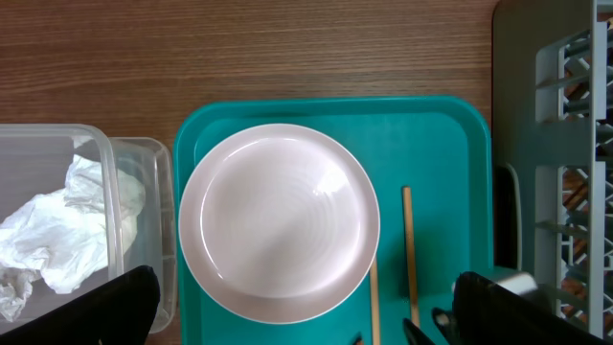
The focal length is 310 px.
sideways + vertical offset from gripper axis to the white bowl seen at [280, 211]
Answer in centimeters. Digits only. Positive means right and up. -2.7, -9.5
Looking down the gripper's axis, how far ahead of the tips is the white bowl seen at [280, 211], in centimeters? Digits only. 18.7
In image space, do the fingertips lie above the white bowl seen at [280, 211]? no
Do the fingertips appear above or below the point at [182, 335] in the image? above
